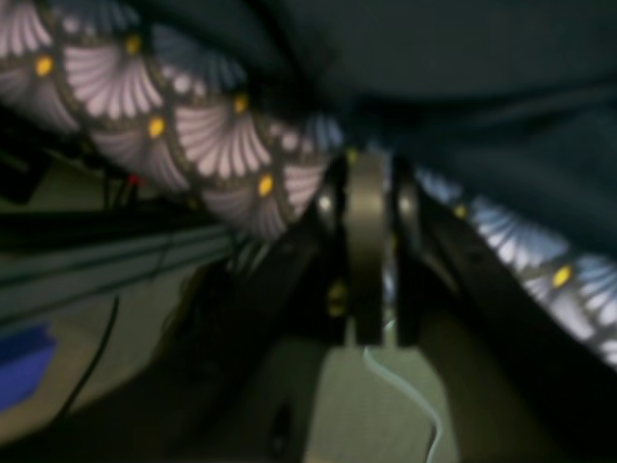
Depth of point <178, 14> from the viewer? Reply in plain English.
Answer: The camera sees point <178, 14> at a depth of 14.0 cm.
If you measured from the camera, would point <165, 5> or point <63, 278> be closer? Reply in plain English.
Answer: Of point <165, 5> and point <63, 278>, nearest the camera position is point <165, 5>.
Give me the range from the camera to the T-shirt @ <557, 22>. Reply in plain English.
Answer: Along the camera's viewing axis, the T-shirt @ <557, 22> is 12.0 cm out.
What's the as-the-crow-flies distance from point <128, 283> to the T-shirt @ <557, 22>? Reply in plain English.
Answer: Taking depth into account, point <128, 283> and the T-shirt @ <557, 22> are 40.3 cm apart.
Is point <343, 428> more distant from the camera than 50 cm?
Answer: yes
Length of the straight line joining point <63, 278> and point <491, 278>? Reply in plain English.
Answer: Between point <63, 278> and point <491, 278>, the distance is 33.9 cm.
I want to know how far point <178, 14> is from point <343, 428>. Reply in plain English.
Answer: The Euclidean distance from point <178, 14> to point <343, 428> measures 87.5 cm.
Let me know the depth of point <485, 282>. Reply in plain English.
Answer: From the look of it, point <485, 282> is 7.0 cm from the camera.
